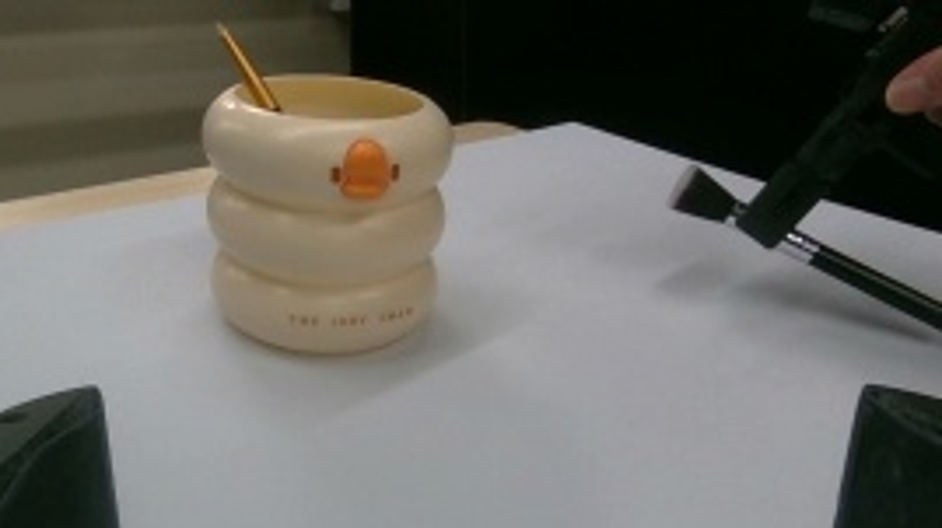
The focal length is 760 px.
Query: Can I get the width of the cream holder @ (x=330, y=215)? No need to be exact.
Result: About 10 cm
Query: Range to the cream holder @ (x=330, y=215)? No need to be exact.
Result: About 29 cm
